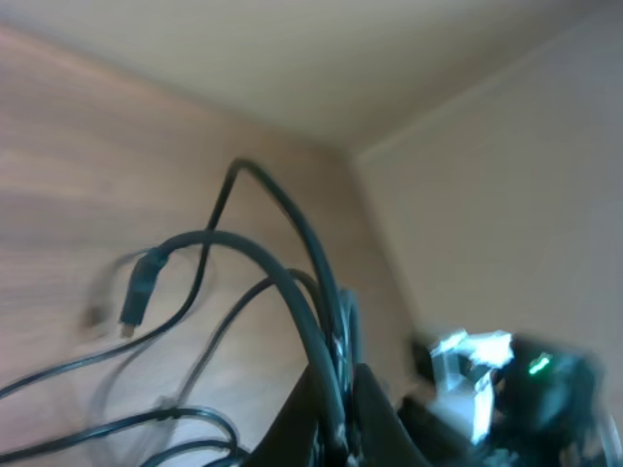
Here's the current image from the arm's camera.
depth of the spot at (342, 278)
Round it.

71 centimeters

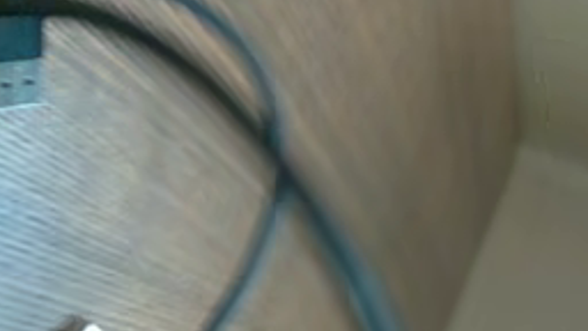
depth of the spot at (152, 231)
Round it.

28 centimeters

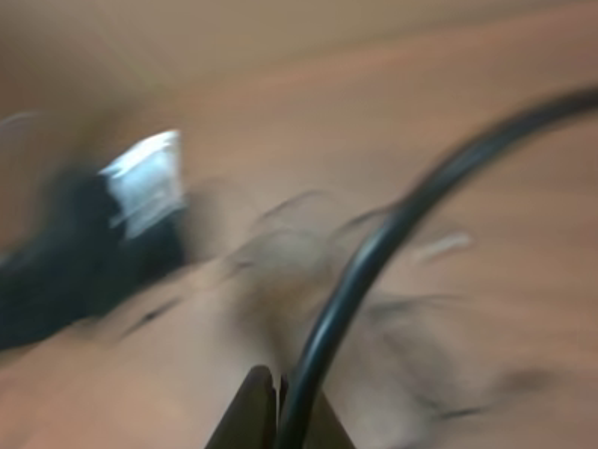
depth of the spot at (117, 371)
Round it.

59 centimeters

